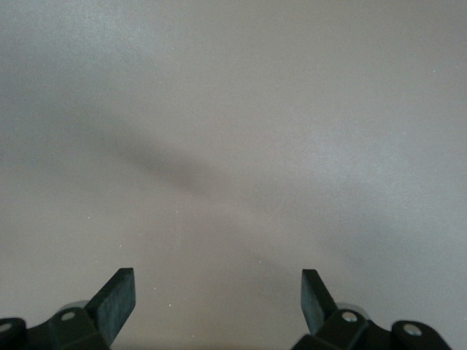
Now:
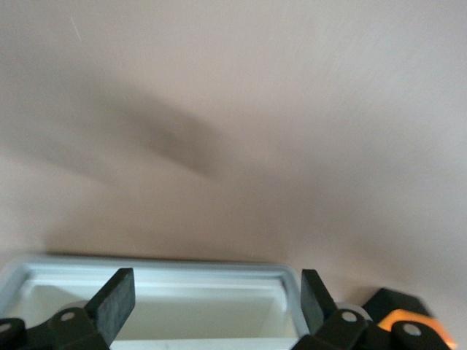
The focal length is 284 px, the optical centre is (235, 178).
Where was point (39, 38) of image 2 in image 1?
[147, 310]
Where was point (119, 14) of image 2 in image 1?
[196, 296]
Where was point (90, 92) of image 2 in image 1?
[172, 336]
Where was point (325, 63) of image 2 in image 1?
hidden
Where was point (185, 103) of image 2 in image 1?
[233, 340]
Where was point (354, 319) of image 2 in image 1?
on the gripper
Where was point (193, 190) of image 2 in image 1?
out of view
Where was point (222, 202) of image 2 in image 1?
out of view
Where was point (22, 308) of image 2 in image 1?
out of view
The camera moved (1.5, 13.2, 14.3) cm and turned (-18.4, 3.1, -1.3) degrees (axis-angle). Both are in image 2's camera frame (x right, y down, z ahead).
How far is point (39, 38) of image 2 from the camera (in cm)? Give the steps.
Match in image 1: (147, 310)
Lens distortion: small
Without the rotation = (147, 310) rotated by (18.4, -3.1, 1.3) degrees = (137, 210)
Shift in y = 210 - 38 = 172 px
Pixels from centre = 210 - 178 = 32 px
Depth = (focal length * move down - pixels from centre * move ahead) / shift = (284 * 13.2 - 32 * 14.3) / 172 = (3748.8 - 457.6) / 172 = 3291.2 / 172 = 19.1 cm
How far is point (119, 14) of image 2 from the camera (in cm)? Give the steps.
Match in image 1: (196, 296)
Lens distortion: small
Without the rotation = (196, 296) rotated by (18.4, -3.1, 1.3) degrees = (182, 198)
Shift in y = 198 - 14 = 184 px
Pixels from centre = 198 - 178 = 20 px
Depth = (focal length * move down - pixels from centre * move ahead) / shift = (284 * 13.2 - 20 * 14.3) / 184 = (3748.8 - 286) / 184 = 3462.8 / 184 = 18.8 cm
